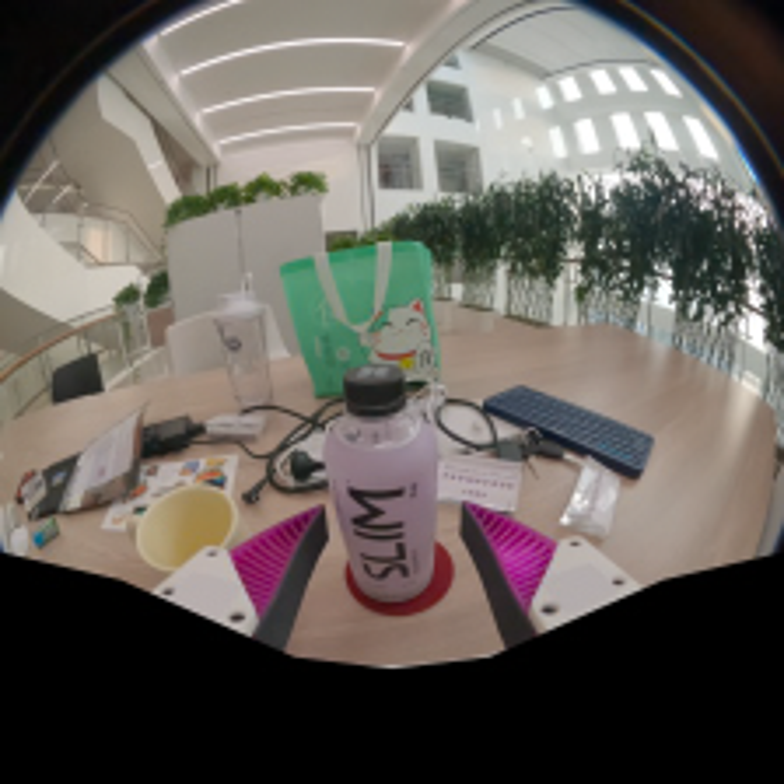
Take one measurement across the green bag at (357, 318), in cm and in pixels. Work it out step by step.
Real span ≈ 23.5 cm
Opposite edges: (296, 328), (431, 308)
Apparent span = √((431 - 296)² + (328 - 308)²) = 136 px
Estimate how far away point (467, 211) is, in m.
2.822
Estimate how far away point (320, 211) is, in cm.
241.8
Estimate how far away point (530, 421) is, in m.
0.400
